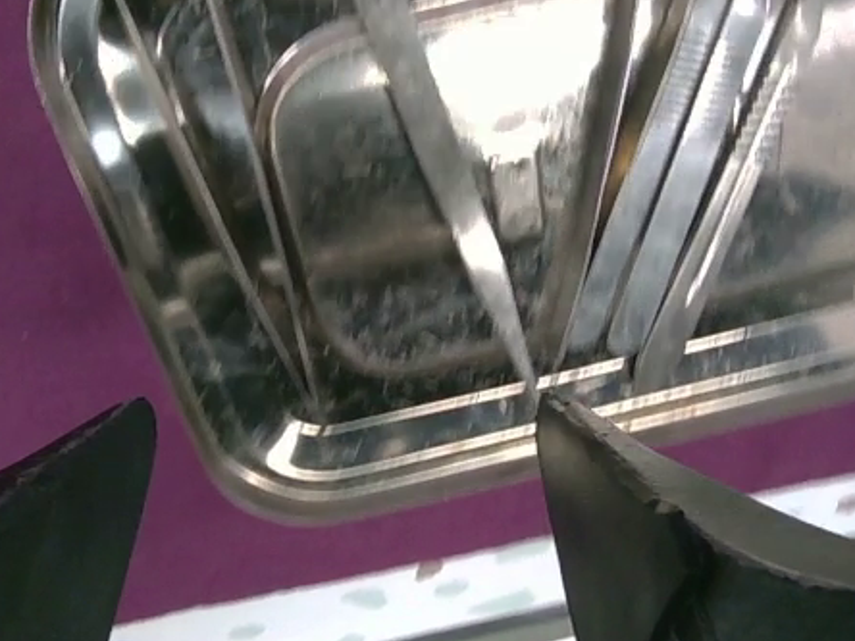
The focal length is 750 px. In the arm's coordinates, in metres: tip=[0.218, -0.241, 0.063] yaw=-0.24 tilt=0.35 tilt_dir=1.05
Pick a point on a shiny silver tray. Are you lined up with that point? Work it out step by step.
Shiny silver tray: pixel (407, 179)
Going straight down, the gripper lands at: (334, 294)
Error right in the picture ≈ 0.017 m
Error up in the picture ≈ 0.030 m
Picture right, in the arm's axes = (cos(yaw), sin(yaw)) = (cos(-0.24), sin(-0.24)) = (0.971, -0.238)
Picture up, in the arm's axes = (-sin(yaw), cos(yaw)) = (0.238, 0.971)
Move = error right · picture right + error up · picture up = 0.017 · (0.971, -0.238) + 0.030 · (0.238, 0.971) = (0.024, 0.025) m
Target = tip + move = (0.218, -0.241) + (0.024, 0.025) = (0.242, -0.216) m
Distance to move = √(0.024² + 0.025²) = 0.035 m
Lined up (within 0.02 m)? 0.035 ≥ 0.02, so no
